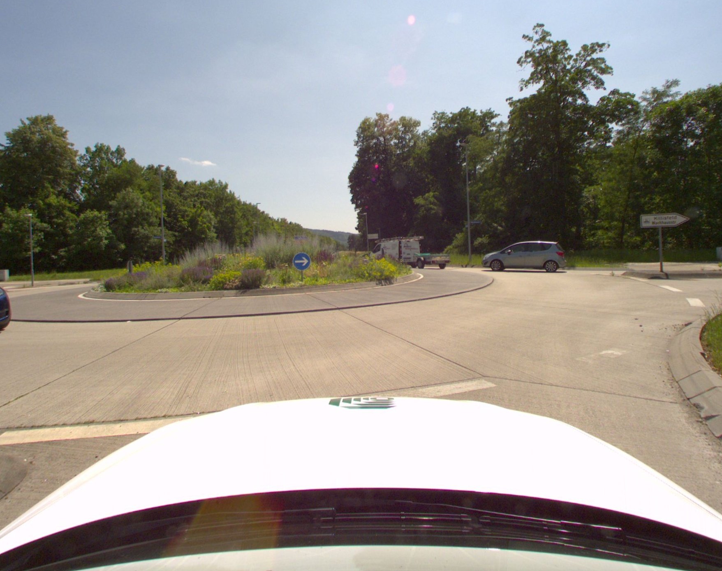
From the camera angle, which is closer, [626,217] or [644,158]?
[644,158]

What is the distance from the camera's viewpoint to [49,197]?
41.0 metres

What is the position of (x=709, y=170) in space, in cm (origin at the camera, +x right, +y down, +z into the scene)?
(2552, -836, 2880)

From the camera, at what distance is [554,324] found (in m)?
7.24

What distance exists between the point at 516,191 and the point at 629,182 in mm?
8555

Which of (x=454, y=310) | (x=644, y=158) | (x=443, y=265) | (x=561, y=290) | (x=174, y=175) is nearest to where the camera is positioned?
(x=454, y=310)

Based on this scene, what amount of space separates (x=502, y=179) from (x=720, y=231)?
1589cm

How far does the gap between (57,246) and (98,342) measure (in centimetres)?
4769

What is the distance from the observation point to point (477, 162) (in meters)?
44.9

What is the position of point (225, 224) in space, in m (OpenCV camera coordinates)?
(-24.35, -10.85, 70.71)

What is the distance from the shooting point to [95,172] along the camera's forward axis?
48712 millimetres

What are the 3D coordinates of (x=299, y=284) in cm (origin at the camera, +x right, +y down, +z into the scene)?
(-198, -7, 1290)

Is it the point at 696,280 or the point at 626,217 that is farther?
the point at 626,217

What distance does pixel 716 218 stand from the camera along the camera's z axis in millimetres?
28713

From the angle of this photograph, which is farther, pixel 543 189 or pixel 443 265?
pixel 543 189

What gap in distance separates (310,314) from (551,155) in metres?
33.2

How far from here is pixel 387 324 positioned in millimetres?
7529

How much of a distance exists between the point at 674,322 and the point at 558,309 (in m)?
2.03

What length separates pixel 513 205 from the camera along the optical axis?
38.6 meters

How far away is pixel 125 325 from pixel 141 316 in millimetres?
628

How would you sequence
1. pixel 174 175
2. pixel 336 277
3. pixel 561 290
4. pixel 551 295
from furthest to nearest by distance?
pixel 174 175
pixel 336 277
pixel 561 290
pixel 551 295

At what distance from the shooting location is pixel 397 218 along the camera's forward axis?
194ft

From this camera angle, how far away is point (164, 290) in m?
12.1
